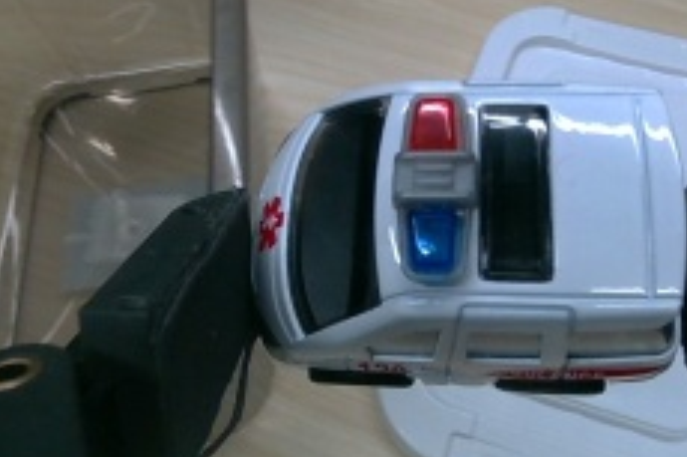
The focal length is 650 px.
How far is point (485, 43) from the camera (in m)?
0.344
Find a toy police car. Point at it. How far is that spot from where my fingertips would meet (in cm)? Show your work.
Where the fingertips would meet: at (456, 225), depth ≈ 11.2 cm
Toy police car: at (470, 261), depth ≈ 7.9 cm
Ahead = object depth - fingertip depth = 7.9 - 11.2 = -3.3 cm
Right of the fingertips ≈ -0.1 cm
Down from the fingertips ≈ 0.2 cm
Distance = sqrt(ahead^2 + right^2 + down^2) = sqrt((-3.3)^2 + (-0.1)^2 + 0.2^2) = 3.3 cm
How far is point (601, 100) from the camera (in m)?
0.086
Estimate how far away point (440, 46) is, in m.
0.357
